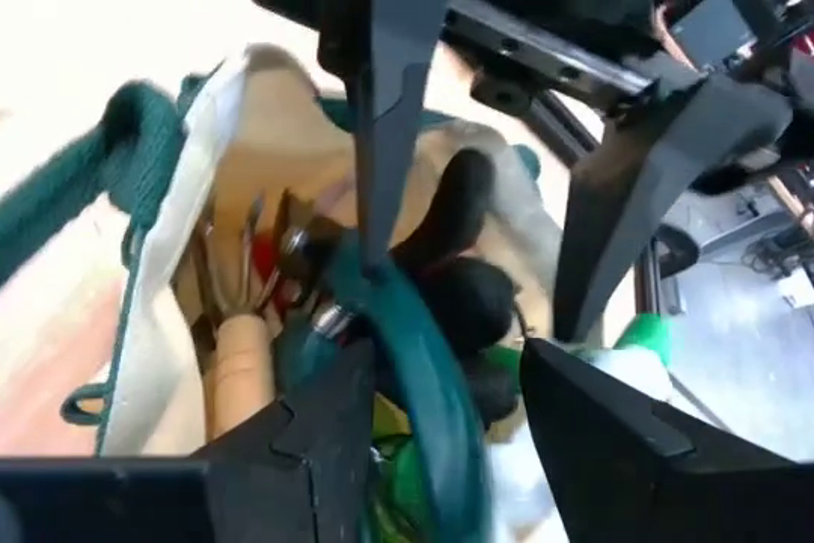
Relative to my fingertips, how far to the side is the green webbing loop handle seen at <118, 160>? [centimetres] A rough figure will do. left 7
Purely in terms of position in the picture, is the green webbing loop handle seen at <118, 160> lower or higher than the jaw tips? higher
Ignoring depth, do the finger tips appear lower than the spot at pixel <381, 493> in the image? no
